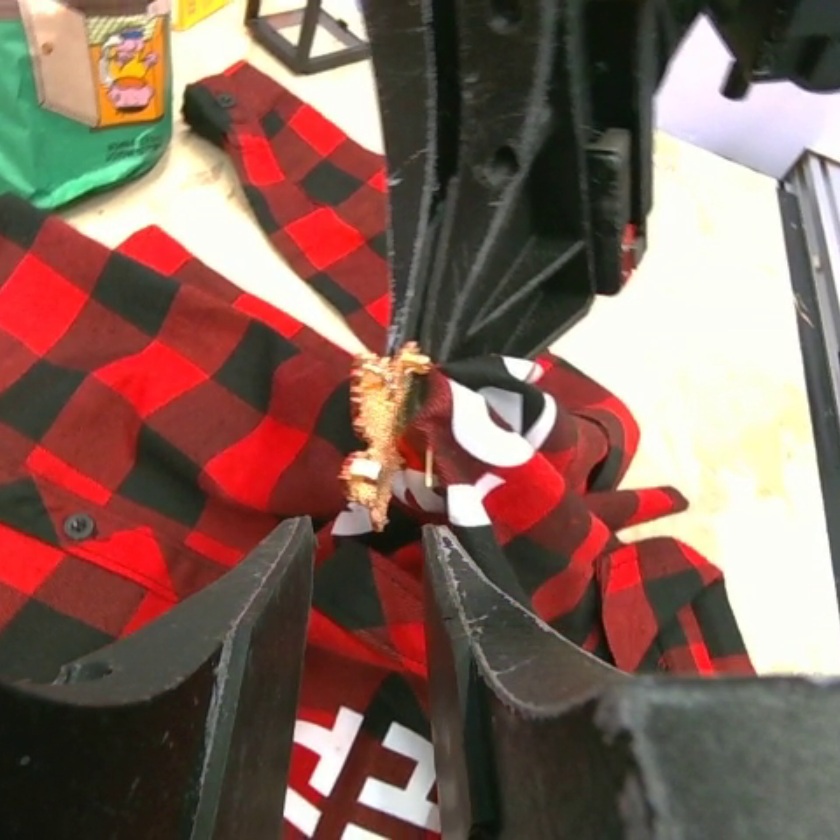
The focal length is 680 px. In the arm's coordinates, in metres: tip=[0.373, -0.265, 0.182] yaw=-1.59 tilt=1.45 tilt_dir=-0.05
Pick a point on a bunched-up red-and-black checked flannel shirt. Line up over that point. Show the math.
Bunched-up red-and-black checked flannel shirt: at (105, 392)
Going straight down, the gripper lands at: (314, 669)
Offset right in the picture ≈ -0.103 m
Offset up in the picture ≈ 0.130 m
Picture right, in the arm's axes = (cos(yaw), sin(yaw)) = (cos(-1.59), sin(-1.59)) = (-0.019, -1.000)
Picture up, in the arm's axes = (-sin(yaw), cos(yaw)) = (1.000, -0.019)
Move = offset right × picture right + offset up × picture up = -0.103 × (-0.019, -1.000) + 0.130 × (1.000, -0.019) = (0.132, 0.101) m
Target = tip + move = (0.373, -0.265) + (0.132, 0.101) = (0.505, -0.164) m
Distance to move = √(0.132² + 0.101²) = 0.166 m
Lined up already (within 0.02 m)? 0.166 ≥ 0.02, so no
